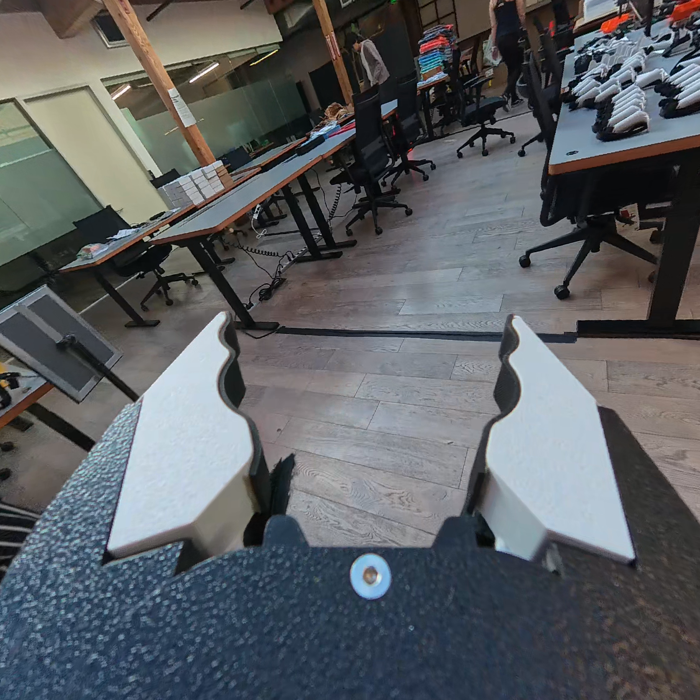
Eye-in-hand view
| point <85, 626> distance from lens | 0.05 m |
| point <689, 201> distance from viewpoint | 0.98 m |
| camera distance difference point <374, 127> vs point <251, 403> | 0.93 m |
